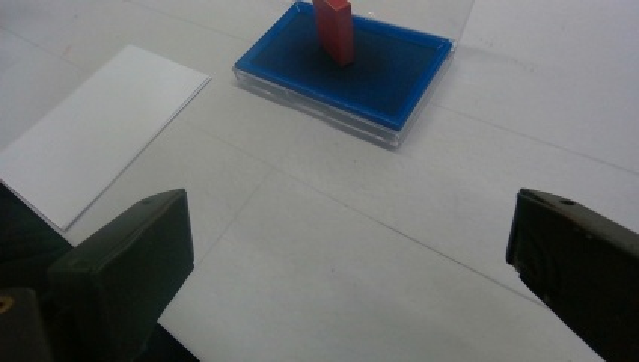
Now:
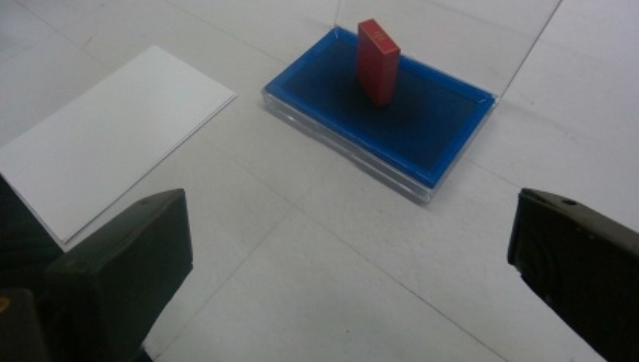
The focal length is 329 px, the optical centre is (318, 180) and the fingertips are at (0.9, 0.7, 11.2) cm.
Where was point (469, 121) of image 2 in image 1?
[429, 67]
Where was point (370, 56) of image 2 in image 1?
[326, 17]
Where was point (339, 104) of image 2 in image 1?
[306, 70]
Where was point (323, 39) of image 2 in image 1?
[285, 14]
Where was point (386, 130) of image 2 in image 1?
[352, 86]
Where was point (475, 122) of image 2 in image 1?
[434, 67]
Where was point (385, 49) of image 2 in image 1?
[336, 5]
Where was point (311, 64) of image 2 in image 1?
[276, 38]
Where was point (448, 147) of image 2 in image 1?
[411, 92]
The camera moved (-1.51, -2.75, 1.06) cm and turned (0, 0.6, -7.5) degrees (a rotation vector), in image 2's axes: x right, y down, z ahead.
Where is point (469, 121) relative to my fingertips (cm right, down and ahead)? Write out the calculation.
Match in image 1: (429, 67)
Lens distortion: small
With the camera's turn undone = (429, 67) rotated by (0, -0.6, 7.5) degrees = (439, 83)
Disparity in y = 83 - 121 = -38 px
Pixels from centre = 83 - 180 = -97 px
Depth = (focal length * move down - pixels from centre * move ahead) / disparity = (329 * (-2.75) - (-97) * 1.06) / (-38) = (-904.75 - (-102.82)) / (-38) = -801.93 / (-38) = 21.1 cm
Right of the camera = (x - centre x) * depth / focal length = (469 - 318) * 21.1 / 329 = 9.7 cm
Down from the camera = (y - centre y) * depth / focal length = (121 - 180) * 21.1 / 329 = -3.8 cm
From the fingertips = (right, down, depth) - fingertips = (9.7, -3.8, 21.1) - (0.9, 0.7, 11.2) = (8.8, -4.5, 9.9) cm
Would the fingertips close on that exact spot? no
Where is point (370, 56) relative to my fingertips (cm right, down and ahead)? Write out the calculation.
Match in image 1: (326, 17)
Lens distortion: small
With the camera's turn undone = (326, 17) rotated by (0, -0.6, 7.5) degrees = (344, 19)
Disparity in y = 19 - 56 = -37 px
Pixels from centre = 19 - 180 = -161 px
Depth = (focal length * move down - pixels from centre * move ahead) / disparity = (329 * (-2.75) - (-161) * 1.06) / (-37) = (-904.75 - (-170.66)) / (-37) = -734.09 / (-37) = 19.8 cm
Right of the camera = (x - centre x) * depth / focal length = (370 - 318) * 19.8 / 329 = 3.1 cm
Down from the camera = (y - centre y) * depth / focal length = (56 - 180) * 19.8 / 329 = -7.5 cm
From the fingertips = (right, down, depth) - fingertips = (3.1, -7.5, 19.8) - (0.9, 0.7, 11.2) = (2.2, -8.2, 8.6) cm
Would the fingertips close on that exact spot? no
